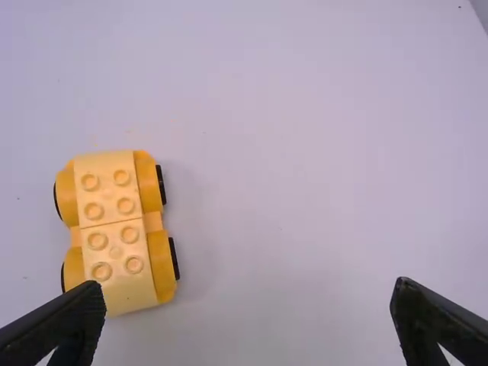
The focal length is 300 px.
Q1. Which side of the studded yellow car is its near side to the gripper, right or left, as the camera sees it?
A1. Right

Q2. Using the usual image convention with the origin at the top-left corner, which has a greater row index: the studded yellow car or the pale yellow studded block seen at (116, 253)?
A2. The pale yellow studded block

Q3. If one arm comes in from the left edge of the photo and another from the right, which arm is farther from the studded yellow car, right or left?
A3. Right

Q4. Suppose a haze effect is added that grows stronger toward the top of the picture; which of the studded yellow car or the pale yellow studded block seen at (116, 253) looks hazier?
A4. The studded yellow car

